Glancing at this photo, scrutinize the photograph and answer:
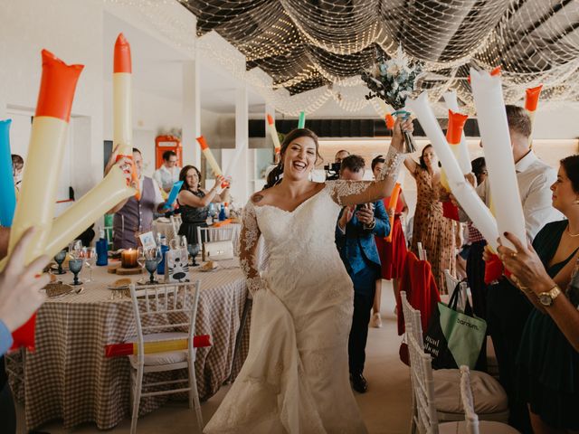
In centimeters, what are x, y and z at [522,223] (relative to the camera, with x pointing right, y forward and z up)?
(55, 123, -2)

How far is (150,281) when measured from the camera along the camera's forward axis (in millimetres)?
3158

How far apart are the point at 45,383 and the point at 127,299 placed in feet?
2.20

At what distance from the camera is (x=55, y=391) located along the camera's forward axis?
2932mm

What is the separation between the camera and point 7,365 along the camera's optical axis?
3.32 meters

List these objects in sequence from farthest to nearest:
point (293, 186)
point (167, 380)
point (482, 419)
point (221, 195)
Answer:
point (221, 195), point (167, 380), point (293, 186), point (482, 419)

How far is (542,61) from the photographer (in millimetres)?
9078

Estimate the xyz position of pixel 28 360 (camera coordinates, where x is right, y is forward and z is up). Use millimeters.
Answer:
(-1431, 2848, -786)

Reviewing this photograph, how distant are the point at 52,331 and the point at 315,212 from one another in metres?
1.61

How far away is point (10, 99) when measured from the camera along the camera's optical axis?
14.7 feet

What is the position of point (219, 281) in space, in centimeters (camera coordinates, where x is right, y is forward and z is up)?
(-45, 336, -42)

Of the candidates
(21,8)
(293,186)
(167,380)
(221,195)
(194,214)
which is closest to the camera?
(293,186)

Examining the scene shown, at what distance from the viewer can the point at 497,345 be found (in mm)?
2461

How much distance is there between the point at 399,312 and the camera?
145 inches

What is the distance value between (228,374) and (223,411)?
3.41 ft

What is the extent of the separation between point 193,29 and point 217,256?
4766 millimetres

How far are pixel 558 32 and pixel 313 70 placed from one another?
5715 mm

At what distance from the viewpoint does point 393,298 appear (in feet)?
20.6

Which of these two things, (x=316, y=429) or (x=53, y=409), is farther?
(x=53, y=409)

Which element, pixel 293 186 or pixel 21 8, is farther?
pixel 21 8

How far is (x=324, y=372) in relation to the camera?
93.5 inches

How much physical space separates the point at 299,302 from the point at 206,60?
709cm

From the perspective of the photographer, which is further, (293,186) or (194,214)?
(194,214)
